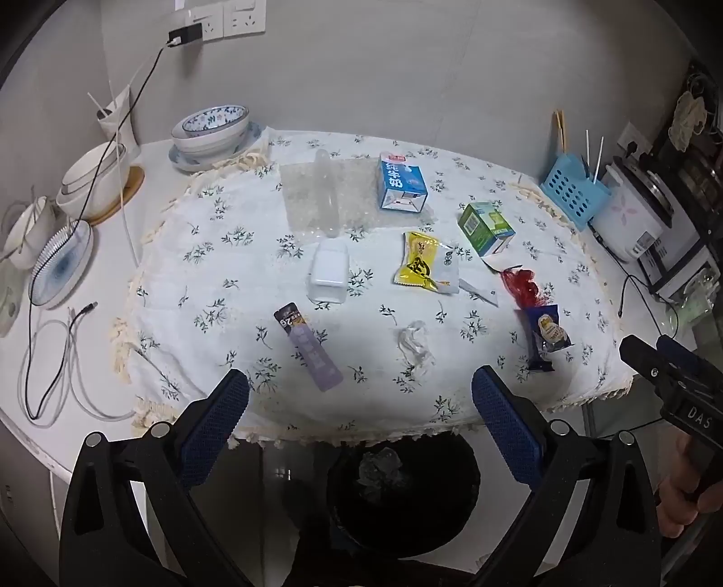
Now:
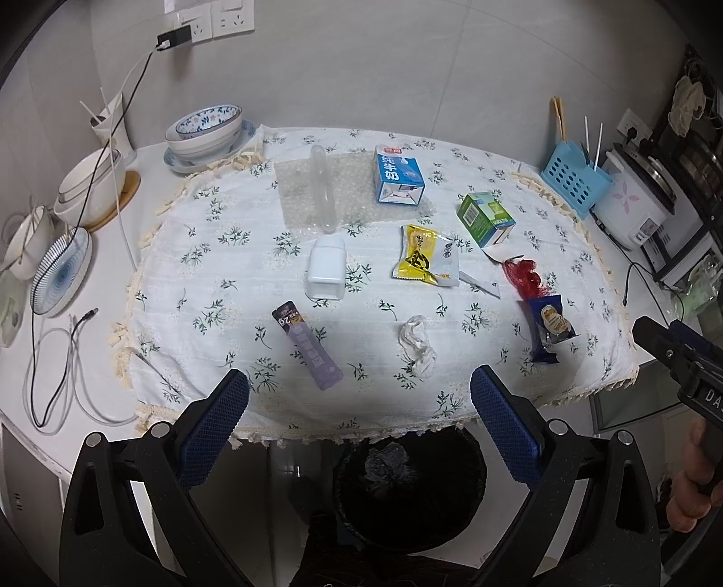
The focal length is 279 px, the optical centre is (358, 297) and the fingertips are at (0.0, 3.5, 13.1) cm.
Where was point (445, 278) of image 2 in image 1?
[445, 285]
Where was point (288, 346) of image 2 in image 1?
[289, 347]
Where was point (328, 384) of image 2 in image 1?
[328, 386]
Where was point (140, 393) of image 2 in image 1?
[138, 389]
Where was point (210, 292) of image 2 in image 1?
[212, 291]
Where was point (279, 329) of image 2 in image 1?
[280, 330]
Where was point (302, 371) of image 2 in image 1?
[303, 372]
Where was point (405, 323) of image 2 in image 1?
[405, 328]
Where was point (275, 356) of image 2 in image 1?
[276, 357]
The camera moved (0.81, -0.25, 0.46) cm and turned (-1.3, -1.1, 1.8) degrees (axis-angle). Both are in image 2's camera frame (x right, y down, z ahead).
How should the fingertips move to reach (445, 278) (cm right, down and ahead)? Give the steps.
Match in image 1: (445, 285)
Lens distortion: small
Corrected for the turn = (445, 285) rotated by (1.3, 1.1, -1.8) degrees = (451, 276)
Shift in x = 451 - 445 = 6 px, too small to triangulate
Depth ≈ 32.7 cm
Right of the camera ≈ 10.5 cm
Down from the camera ≈ -2.2 cm
Offset = (right, down, depth) - fingertips = (10.5, -2.2, 32.7) - (0.0, 3.5, 13.1) = (10.5, -5.7, 19.6) cm
Would closing now pinch that exact spot? no
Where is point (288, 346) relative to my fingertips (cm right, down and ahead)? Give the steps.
Match in image 1: (289, 347)
Lens distortion: small
Corrected for the turn = (289, 347) rotated by (1.3, 1.1, -1.8) degrees = (296, 342)
Shift in x = 296 - 288 = 8 px, too small to triangulate
Depth ≈ 28.7 cm
Right of the camera ≈ -7.5 cm
Down from the camera ≈ 5.2 cm
Offset = (right, down, depth) - fingertips = (-7.5, 5.2, 28.7) - (0.0, 3.5, 13.1) = (-7.5, 1.7, 15.6) cm
Would closing now pinch that exact spot? no
